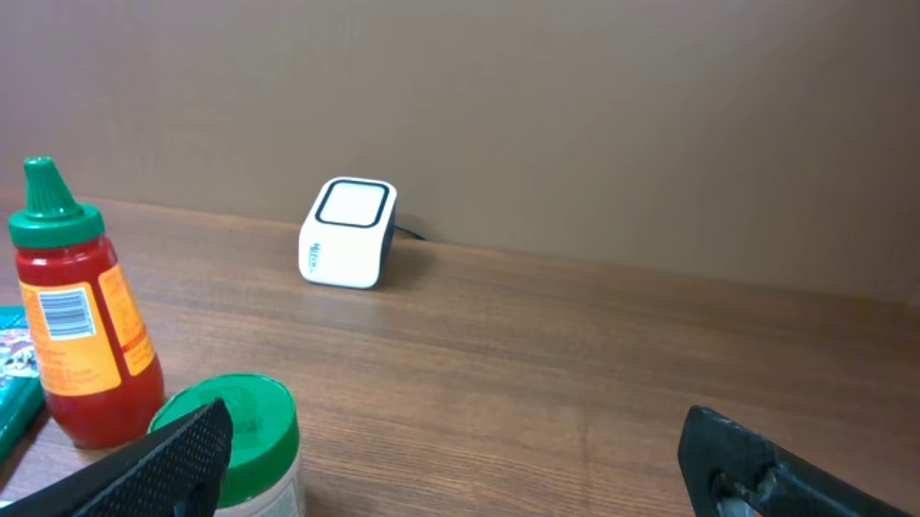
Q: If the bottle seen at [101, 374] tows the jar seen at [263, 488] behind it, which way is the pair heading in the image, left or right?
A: Left
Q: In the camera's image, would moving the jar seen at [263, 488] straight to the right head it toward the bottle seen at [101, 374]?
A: No
